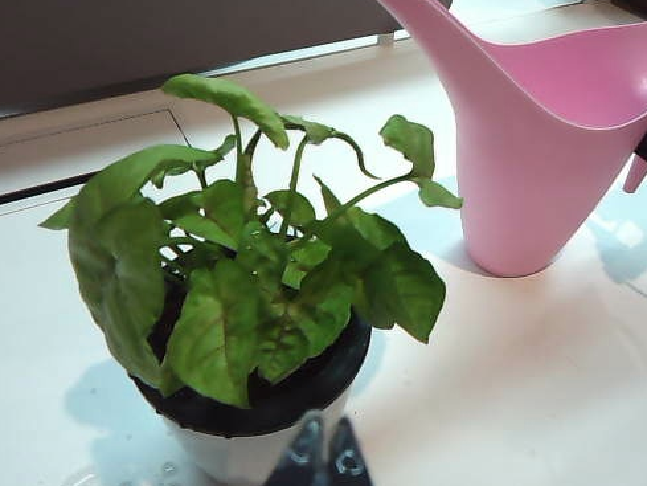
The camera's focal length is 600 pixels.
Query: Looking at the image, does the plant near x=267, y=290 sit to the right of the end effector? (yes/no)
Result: No.
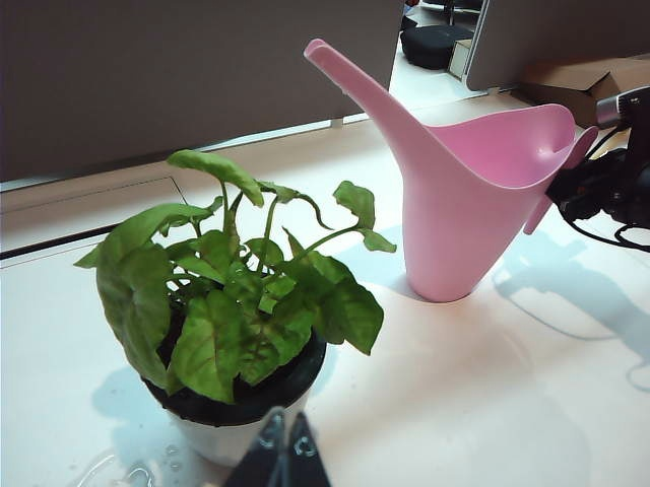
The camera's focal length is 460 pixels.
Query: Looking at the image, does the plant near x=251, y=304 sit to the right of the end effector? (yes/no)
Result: No.
